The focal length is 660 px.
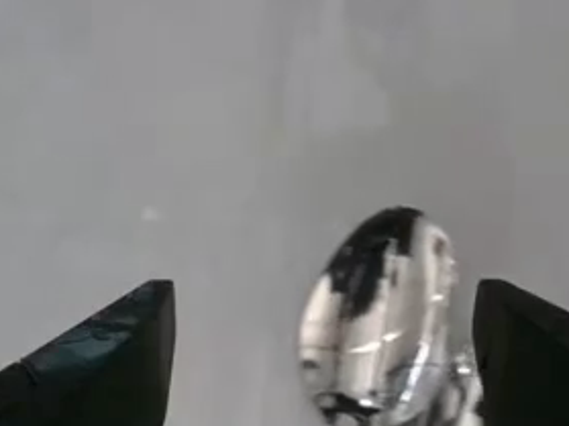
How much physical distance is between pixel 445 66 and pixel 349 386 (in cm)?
11.6

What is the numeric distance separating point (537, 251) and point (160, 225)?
0.109 m

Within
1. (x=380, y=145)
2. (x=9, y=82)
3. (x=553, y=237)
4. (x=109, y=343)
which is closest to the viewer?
(x=109, y=343)

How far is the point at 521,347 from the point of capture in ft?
0.300

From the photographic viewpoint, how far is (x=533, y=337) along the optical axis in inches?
3.47

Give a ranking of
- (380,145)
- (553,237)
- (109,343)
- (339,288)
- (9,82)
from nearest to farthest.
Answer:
(109,343) → (339,288) → (553,237) → (380,145) → (9,82)

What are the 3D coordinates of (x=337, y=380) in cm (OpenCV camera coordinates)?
(1.2, 3.9, 15.8)

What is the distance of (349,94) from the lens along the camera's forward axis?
0.220 meters

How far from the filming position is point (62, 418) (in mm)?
63

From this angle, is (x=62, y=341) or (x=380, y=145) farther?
(x=380, y=145)

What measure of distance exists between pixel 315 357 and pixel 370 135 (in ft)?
0.263

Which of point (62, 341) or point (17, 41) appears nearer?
point (62, 341)

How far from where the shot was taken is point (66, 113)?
23.3 cm

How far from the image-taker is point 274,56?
234mm

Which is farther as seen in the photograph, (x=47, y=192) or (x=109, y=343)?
(x=47, y=192)

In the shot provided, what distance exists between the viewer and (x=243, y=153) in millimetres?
213

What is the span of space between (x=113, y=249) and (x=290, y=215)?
0.181 feet

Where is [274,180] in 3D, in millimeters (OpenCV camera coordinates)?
(-3, -10, 206)

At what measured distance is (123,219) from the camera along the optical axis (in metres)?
0.206

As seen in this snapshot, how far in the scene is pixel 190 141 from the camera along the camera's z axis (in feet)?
0.717

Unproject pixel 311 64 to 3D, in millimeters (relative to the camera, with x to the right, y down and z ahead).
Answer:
(9, -52, 229)

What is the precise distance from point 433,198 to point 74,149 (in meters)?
0.120

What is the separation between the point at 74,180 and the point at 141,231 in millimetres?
34
